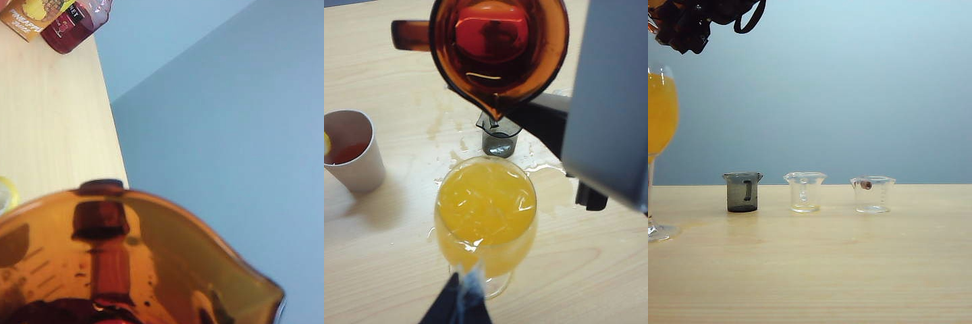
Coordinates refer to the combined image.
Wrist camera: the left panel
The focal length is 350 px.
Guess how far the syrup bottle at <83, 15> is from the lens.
Roughly 725 millimetres.

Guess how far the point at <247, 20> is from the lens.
Roughly 2327 millimetres.

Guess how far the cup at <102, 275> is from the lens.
Roughly 87 millimetres.

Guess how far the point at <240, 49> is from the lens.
Roughly 2263 millimetres.

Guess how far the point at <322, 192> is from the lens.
Roughly 1639 millimetres.

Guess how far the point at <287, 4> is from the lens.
Roughly 2196 millimetres.

